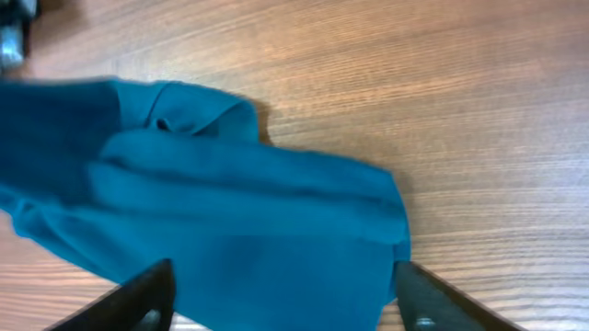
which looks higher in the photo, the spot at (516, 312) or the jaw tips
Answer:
the jaw tips
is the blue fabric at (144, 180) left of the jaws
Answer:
yes
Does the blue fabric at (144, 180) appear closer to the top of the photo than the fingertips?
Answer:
yes
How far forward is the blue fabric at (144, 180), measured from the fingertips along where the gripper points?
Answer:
approx. 17.6 centimetres
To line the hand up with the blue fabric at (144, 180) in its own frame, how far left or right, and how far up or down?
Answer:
14.1 centimetres left, 5.9 centimetres down
